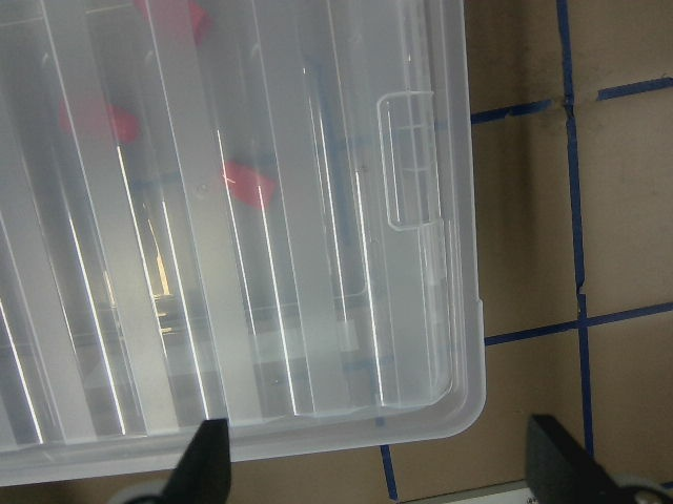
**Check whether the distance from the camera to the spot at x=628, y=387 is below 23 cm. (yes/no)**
No.

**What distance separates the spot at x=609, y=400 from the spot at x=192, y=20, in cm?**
About 58.2 cm.

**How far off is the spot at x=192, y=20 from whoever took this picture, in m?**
About 0.369 m.

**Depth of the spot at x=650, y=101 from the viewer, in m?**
About 0.480 m.

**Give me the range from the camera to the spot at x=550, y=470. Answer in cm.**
About 12.9 cm.

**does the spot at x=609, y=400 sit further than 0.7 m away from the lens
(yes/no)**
No.

